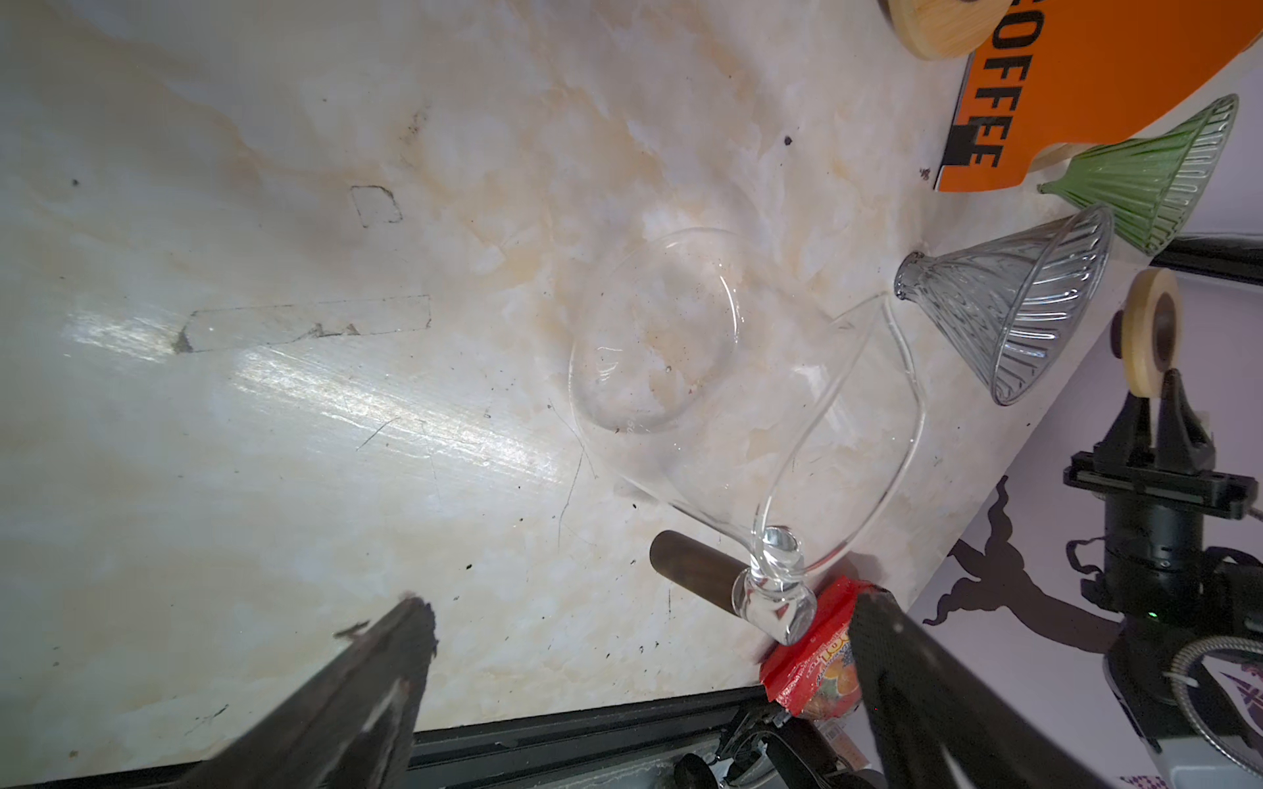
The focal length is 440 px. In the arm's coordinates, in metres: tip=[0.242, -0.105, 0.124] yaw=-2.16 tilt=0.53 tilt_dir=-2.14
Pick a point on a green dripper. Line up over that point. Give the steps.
Green dripper: at (1146, 176)
Going straight down, the gripper lands at: (490, 392)
Offset right in the image ~ 0.416 m
Offset up in the image ~ 0.072 m
Image right, in the arm's axes = (cos(yaw), sin(yaw)) = (cos(-2.16), sin(-2.16)) = (-0.556, -0.831)
Image up, in the arm's axes = (-sin(yaw), cos(yaw)) = (0.831, -0.556)
Move = offset right * image right + offset up * image up = 0.416 * (-0.556, -0.831) + 0.072 * (0.831, -0.556) = (-0.171, -0.386) m
Goal = tip + move = (0.242, -0.105) + (-0.171, -0.386) = (0.071, -0.491) m
Distance to move = sqrt((-0.171)**2 + (-0.386)**2) = 0.422 m
Lined up already (within 0.02 m)? 0.422 >= 0.02, so no
